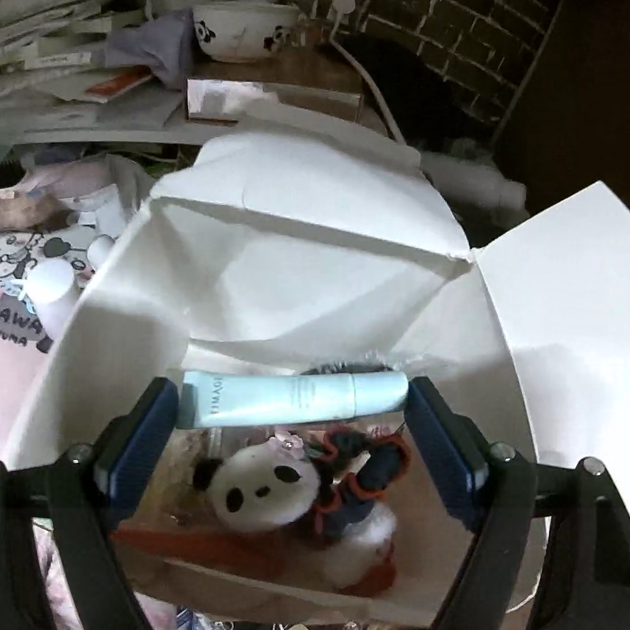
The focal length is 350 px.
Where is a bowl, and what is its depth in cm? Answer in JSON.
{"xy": [233, 31], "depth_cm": 25.6}
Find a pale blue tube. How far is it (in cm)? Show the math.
Position in the image: (213, 401)
Opposite edges: (292, 375), (292, 424)
Span in the image = 424 − 375 = 49 px
Real span ≈ 1.8 cm
Distance from the camera = focal length × real span / span in the image = 350 × 1.8 / 49 = 12.9 cm
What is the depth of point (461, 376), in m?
0.141
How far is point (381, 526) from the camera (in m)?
0.135
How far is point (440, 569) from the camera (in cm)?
10.8
